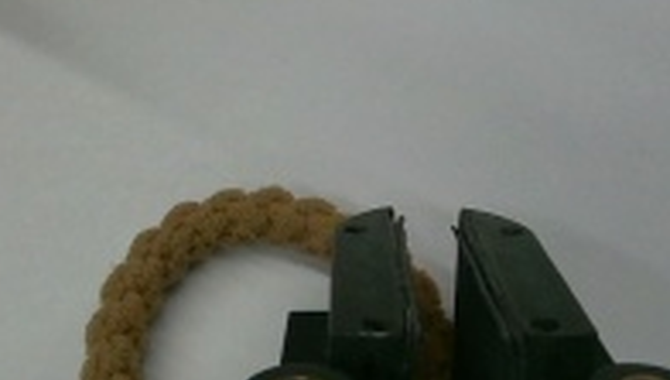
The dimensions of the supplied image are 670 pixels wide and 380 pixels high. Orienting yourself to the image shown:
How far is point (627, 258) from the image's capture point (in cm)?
11.5

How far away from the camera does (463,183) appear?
4.91 inches

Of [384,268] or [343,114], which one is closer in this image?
[384,268]

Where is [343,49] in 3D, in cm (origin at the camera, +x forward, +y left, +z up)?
(14.2, -0.2, 2.6)

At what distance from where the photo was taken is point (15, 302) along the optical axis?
0.123 m

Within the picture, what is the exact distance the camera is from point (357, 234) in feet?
0.306

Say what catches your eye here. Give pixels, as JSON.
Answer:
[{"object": "ring", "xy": [155, 309]}]

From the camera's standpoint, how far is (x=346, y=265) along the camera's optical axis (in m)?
0.086

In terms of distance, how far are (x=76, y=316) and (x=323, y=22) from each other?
71mm

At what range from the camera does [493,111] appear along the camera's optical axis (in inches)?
5.16

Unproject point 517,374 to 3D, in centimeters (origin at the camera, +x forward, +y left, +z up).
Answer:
(7.2, -1.8, -1.8)

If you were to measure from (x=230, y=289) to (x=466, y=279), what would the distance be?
4.6 centimetres

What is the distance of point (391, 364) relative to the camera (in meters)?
0.072

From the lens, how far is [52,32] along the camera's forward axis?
0.153 metres

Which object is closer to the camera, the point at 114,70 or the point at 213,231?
the point at 213,231

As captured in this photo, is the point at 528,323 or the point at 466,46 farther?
the point at 466,46

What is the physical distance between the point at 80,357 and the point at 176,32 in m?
0.066

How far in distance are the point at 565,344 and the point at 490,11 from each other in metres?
0.087
